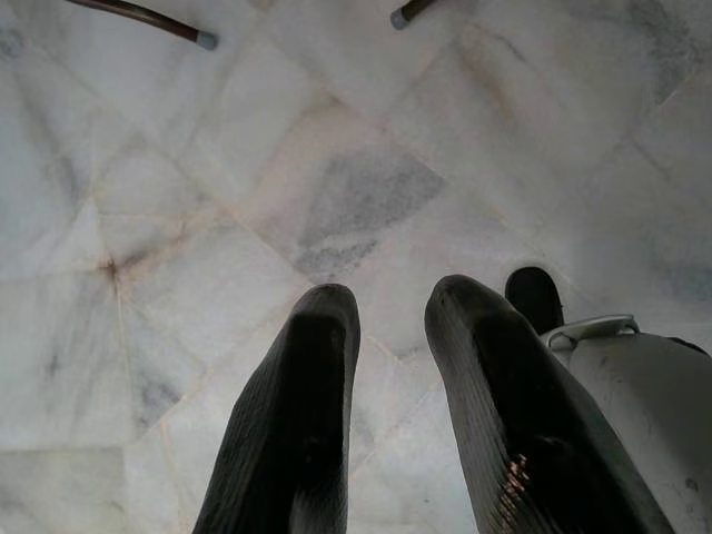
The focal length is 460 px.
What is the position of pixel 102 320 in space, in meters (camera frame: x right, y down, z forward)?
(-0.474, 0.096, 0.830)

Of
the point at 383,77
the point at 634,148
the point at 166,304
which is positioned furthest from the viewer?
the point at 166,304

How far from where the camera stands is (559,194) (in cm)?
64.0

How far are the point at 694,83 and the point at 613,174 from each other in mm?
155

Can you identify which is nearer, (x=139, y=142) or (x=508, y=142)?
(x=508, y=142)

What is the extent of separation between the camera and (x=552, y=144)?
643 millimetres

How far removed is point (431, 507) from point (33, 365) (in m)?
0.782

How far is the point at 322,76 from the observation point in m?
0.725

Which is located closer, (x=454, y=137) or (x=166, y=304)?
(x=454, y=137)

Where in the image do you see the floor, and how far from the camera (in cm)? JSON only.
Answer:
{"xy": [167, 167], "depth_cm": 80.2}

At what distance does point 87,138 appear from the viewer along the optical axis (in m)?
0.856

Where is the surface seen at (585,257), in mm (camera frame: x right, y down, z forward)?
(317, -16, 632)

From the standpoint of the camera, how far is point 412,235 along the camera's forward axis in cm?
68.6

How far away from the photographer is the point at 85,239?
0.845 meters

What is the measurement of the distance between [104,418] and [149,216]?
38.2 cm

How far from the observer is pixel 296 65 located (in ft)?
2.418

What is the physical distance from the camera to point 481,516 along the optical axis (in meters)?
0.072

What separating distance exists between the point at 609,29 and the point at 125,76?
32.22 inches
